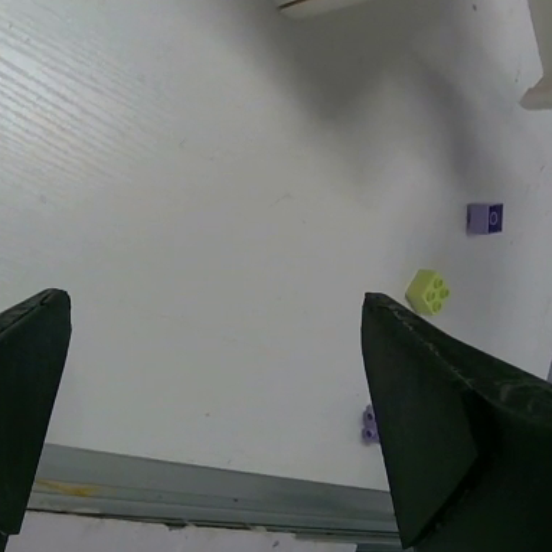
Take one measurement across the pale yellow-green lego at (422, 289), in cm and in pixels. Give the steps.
True span ≈ 3.7 cm
Edges: (410, 282), (443, 301)
Apparent span = √((443 - 410)² + (301 - 282)²) = 38 px
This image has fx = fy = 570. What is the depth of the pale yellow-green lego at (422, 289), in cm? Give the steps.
Distance = focal length · true span / apparent span = 570 · 3.7 / 38 = 55.5 cm
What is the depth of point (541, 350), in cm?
73.5
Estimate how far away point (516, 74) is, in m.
0.63
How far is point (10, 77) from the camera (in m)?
0.30
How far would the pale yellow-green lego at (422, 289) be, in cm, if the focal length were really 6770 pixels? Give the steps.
Distance = focal length · true span / apparent span = 6770 · 3.7 / 38 = 659.2 cm
